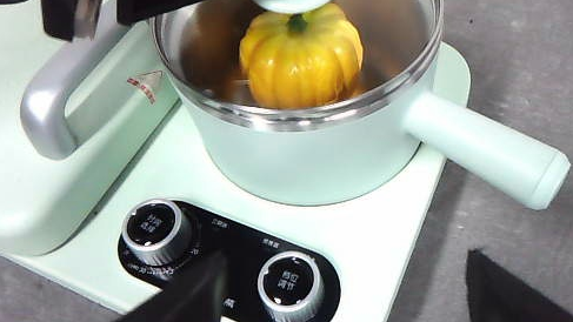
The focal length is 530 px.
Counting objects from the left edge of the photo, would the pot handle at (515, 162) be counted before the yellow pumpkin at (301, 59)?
No

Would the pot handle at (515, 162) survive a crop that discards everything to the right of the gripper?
No

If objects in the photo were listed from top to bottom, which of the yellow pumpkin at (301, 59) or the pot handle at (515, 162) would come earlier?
The yellow pumpkin

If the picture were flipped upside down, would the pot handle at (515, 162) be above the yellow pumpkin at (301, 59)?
Yes

